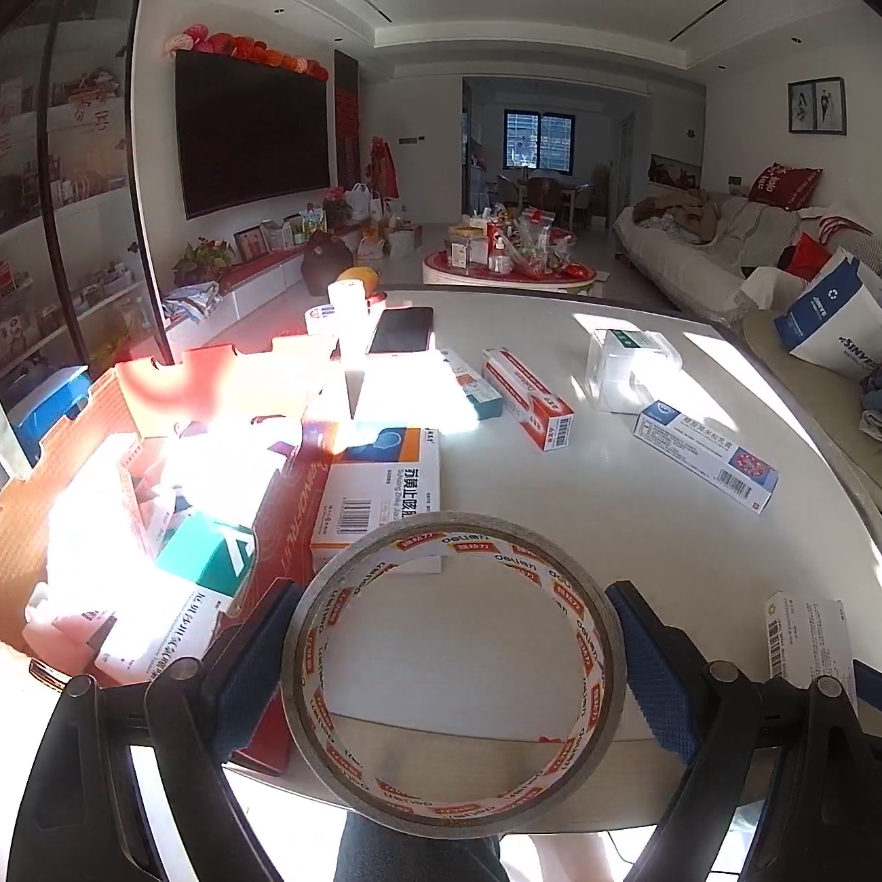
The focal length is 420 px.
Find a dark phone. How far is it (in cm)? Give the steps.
Pixel: (400, 330)
Edges: (372, 333), (433, 327)
Size in pixels = sqrt((433 - 372)^2 + (333 - 327)^2) = 61 px
Real size: about 8.0 cm
Distance from the camera = focal length * real size / size in pixels = 420 * 8.0 / 61 = 55.1 cm
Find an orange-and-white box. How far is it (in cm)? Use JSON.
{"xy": [385, 488], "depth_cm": 26.5}
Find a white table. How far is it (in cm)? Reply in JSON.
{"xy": [594, 542], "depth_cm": 26.6}
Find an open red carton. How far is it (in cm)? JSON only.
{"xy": [283, 523], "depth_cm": 18.9}
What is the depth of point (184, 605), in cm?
15.8
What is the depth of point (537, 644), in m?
0.211
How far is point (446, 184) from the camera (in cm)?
430.1
